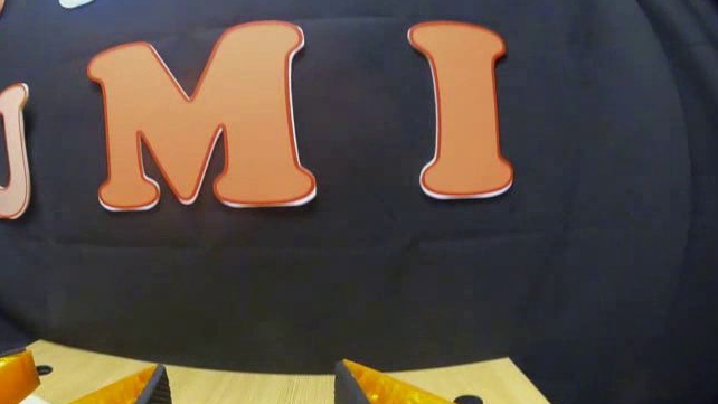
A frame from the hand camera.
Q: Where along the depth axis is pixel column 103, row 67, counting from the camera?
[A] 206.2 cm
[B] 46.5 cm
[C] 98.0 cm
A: B
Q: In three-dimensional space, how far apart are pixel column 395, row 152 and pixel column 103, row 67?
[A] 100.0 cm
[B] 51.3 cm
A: B
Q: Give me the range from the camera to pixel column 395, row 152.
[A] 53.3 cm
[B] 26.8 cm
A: A
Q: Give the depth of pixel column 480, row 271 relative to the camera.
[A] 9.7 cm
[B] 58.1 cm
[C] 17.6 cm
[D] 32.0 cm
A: B
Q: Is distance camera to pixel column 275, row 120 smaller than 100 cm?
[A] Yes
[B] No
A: A
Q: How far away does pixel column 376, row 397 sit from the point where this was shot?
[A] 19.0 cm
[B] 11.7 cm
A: B
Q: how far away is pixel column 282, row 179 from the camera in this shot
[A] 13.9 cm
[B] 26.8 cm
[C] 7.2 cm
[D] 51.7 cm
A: D
